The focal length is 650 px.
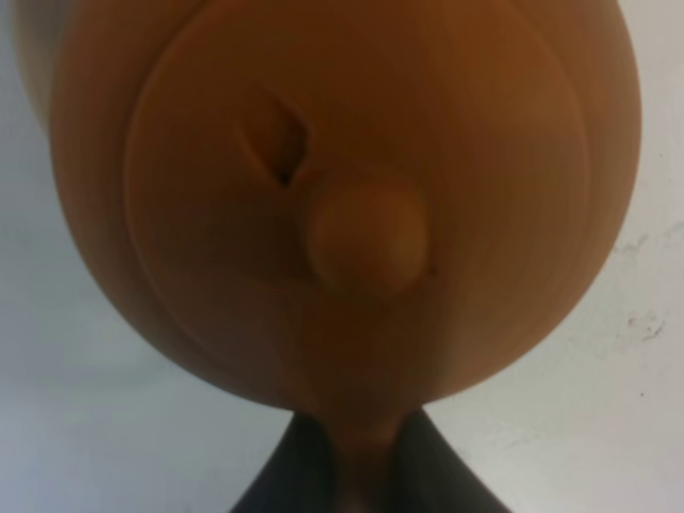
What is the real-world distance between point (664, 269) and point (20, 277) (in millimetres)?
165

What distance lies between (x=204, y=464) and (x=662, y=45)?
0.17 meters

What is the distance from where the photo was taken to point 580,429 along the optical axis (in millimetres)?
206

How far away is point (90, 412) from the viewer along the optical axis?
184 mm

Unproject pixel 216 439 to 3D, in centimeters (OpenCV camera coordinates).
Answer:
(-3.7, 5.5, 19.4)

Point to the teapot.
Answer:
[363, 160]

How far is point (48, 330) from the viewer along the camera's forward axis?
16.8cm

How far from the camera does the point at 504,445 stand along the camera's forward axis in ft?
0.68

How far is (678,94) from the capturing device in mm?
149

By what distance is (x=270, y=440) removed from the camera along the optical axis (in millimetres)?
197

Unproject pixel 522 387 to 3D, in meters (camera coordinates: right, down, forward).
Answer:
(0.054, 0.040, 0.194)

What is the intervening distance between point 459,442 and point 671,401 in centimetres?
6.7

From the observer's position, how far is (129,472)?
7.83 inches

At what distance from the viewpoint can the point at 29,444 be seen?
18.9 centimetres
